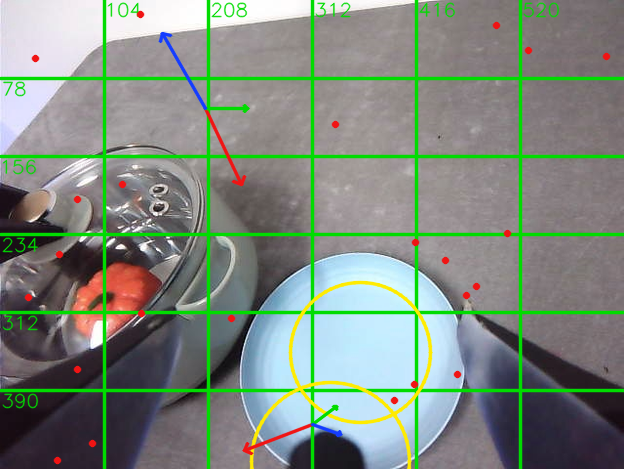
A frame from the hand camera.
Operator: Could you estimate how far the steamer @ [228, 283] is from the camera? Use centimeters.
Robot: 35
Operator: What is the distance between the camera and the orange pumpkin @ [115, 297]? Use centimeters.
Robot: 39
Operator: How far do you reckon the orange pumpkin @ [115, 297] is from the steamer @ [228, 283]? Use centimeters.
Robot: 12
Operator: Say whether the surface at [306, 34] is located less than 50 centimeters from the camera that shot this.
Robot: No.
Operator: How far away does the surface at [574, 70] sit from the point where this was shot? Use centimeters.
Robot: 51
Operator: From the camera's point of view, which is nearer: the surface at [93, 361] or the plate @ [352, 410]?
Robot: surface at [93, 361]
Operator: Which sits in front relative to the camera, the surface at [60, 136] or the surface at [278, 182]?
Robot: surface at [278, 182]
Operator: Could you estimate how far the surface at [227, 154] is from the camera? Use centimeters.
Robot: 62
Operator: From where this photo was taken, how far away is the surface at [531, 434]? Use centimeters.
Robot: 10
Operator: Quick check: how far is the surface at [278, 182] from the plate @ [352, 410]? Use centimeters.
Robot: 29
